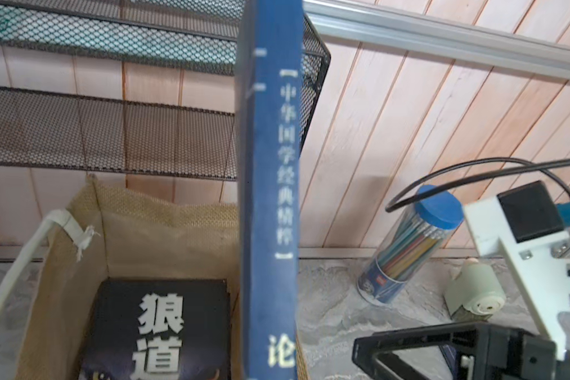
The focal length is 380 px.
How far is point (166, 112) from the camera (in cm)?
43.0
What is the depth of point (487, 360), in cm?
20.4
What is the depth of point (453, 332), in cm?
22.4
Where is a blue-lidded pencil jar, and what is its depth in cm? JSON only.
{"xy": [431, 218], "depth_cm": 48.8}
